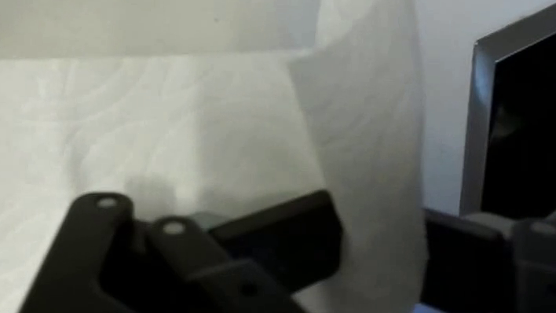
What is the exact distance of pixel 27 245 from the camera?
7.01 inches

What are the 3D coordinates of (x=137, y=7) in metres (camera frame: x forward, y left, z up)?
(0.179, 0.045, 0.048)

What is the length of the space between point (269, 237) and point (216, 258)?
1.03 inches

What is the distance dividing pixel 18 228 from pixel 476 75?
237mm

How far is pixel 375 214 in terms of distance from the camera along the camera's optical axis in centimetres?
14.6

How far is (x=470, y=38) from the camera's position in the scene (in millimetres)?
296

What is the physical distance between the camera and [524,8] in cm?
31.5

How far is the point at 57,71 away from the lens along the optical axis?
167 millimetres

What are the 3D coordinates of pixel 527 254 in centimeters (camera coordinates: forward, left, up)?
(11.1, -4.5, -1.8)

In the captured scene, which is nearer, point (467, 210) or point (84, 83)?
point (84, 83)

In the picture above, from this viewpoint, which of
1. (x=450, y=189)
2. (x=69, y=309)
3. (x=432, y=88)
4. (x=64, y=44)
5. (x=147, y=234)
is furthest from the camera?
(x=450, y=189)

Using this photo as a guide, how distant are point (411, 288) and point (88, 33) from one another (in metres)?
0.12

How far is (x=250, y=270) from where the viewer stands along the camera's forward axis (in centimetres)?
9.9

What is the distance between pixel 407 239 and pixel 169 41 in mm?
100

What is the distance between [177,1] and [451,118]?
0.585 feet

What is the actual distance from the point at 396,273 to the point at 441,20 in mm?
167

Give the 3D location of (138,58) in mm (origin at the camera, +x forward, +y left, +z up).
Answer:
(185, 46, 32)

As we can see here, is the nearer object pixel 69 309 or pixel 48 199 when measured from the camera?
pixel 69 309

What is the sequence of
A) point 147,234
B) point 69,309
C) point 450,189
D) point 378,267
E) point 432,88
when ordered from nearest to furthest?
point 69,309 → point 147,234 → point 378,267 → point 432,88 → point 450,189

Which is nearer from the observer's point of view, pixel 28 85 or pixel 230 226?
pixel 230 226

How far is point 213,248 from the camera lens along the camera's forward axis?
0.11m

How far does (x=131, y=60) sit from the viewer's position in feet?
0.57

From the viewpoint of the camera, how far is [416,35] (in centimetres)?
26.9
